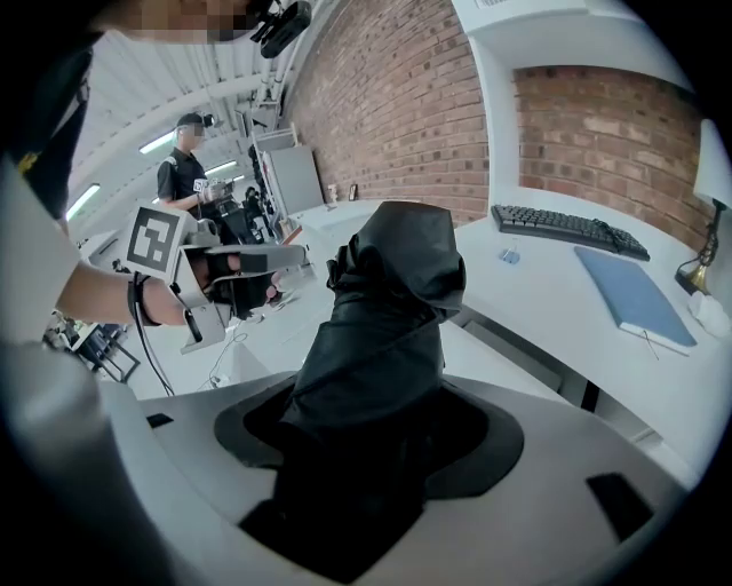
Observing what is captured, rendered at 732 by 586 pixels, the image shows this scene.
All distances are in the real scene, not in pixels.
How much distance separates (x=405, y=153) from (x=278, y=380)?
3.787 ft

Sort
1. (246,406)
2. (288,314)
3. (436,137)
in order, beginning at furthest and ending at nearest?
(288,314), (436,137), (246,406)

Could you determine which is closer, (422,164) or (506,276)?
(506,276)

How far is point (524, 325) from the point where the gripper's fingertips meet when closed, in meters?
0.143

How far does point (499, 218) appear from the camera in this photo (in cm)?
30.2

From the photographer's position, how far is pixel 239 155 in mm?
3564

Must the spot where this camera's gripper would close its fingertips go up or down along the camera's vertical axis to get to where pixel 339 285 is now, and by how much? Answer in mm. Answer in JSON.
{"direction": "up", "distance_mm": 55}

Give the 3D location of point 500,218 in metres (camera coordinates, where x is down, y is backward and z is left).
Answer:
(-0.151, -0.298, -0.285)

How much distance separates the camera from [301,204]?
1.951 metres

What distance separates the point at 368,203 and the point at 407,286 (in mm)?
1196

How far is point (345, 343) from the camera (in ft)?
0.310

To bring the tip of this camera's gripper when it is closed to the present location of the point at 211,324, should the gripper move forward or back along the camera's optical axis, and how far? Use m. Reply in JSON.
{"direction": "forward", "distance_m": 0.033}

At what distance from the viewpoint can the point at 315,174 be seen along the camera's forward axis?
188.4 cm

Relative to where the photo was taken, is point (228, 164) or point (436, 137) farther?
point (228, 164)

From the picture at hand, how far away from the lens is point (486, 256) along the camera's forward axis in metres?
0.214

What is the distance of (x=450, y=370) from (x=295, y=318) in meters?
1.343

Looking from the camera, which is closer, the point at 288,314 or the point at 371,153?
the point at 371,153

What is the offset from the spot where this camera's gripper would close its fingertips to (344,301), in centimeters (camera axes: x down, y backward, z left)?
(-4.5, -0.1, 0.6)

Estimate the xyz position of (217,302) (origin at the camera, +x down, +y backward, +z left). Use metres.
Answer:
(0.014, -0.142, 0.147)

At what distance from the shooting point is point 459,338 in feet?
0.824

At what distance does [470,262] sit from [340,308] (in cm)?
19.0

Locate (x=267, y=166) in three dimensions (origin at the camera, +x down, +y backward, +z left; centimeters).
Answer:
(-144.4, -162.8, 116.1)

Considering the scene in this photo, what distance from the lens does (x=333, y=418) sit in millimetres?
74

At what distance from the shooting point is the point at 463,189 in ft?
2.220

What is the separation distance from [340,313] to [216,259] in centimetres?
13.6

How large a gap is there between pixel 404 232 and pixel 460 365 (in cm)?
27.3

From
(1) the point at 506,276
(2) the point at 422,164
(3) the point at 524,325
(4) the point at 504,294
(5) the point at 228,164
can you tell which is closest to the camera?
(3) the point at 524,325
